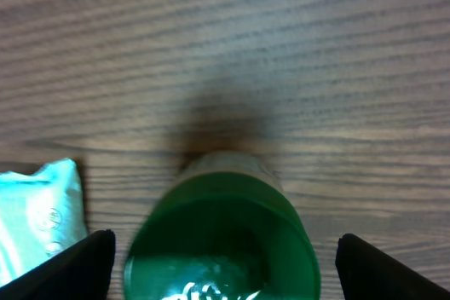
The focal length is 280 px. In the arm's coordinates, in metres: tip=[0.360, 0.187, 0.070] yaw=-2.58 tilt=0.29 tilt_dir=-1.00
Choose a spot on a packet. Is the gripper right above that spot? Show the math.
Packet: pixel (20, 217)
Where the gripper would land: (227, 246)
Gap right in the picture ≈ -0.113 m
Gap up in the picture ≈ -0.013 m (as if seen from straight overhead; perspective puts the point's pixel above the landing spot)
Picture right, in the arm's axes = (cos(yaw), sin(yaw)) = (cos(-2.58), sin(-2.58)) = (-0.846, -0.533)
Picture up, in the arm's axes = (-sin(yaw), cos(yaw)) = (0.533, -0.846)
Move = gap right × picture right + gap up × picture up = -0.113 × (-0.846, -0.533) + (-0.013) × (0.533, -0.846) = (0.089, 0.071) m
Goal = tip + move = (0.360, 0.187) + (0.089, 0.071) = (0.449, 0.258) m
Distance to move = √(0.089² + 0.071²) = 0.114 m
Lined up (within 0.02 m)? 0.114 ≥ 0.02, so no
